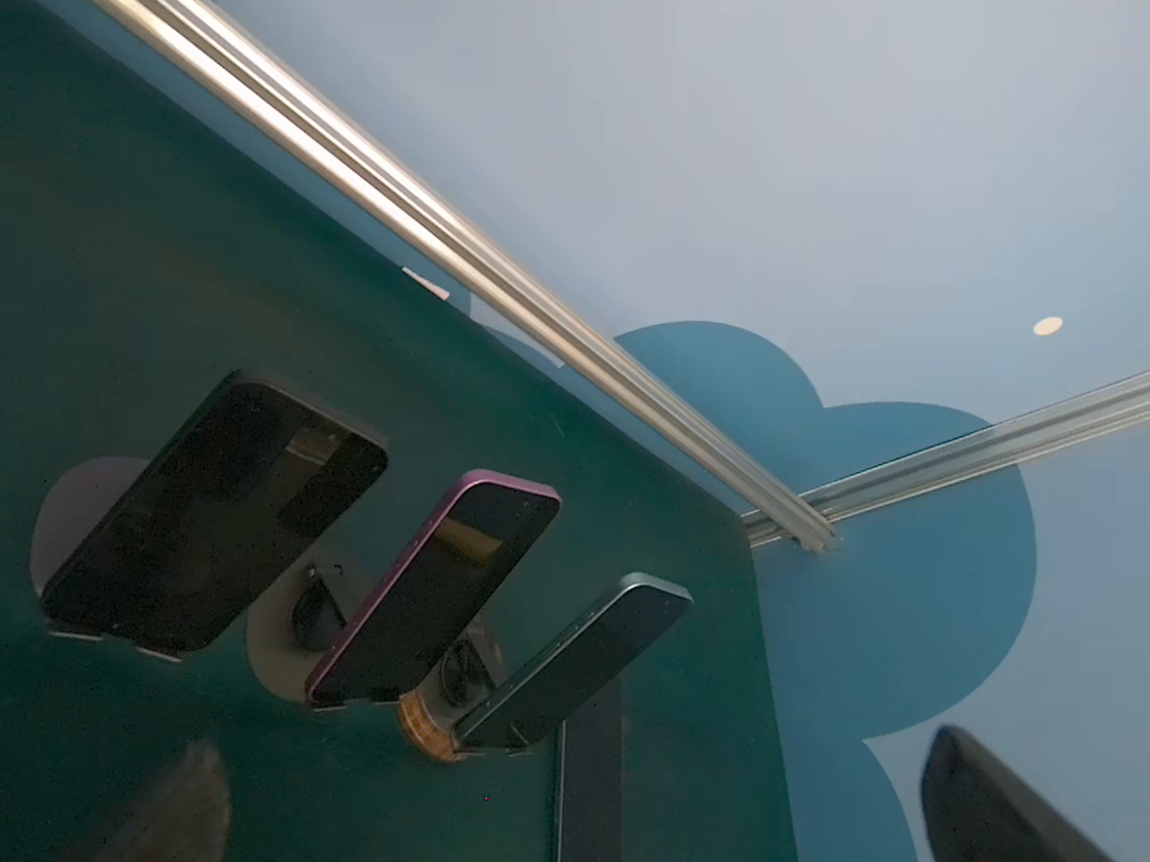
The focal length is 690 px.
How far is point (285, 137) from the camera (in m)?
0.433
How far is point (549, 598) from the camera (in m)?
0.567
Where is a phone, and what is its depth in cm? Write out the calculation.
Pixel: (496, 512)
Edge pixels: (345, 702), (519, 480)
Apparent span = √((519 − 345)² + (702 − 480)²) = 282 px
Real span ≈ 14.5 cm
Depth = focal length × real span / apparent span = 690 × 14.5 / 282 = 35.5 cm
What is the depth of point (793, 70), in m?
0.463
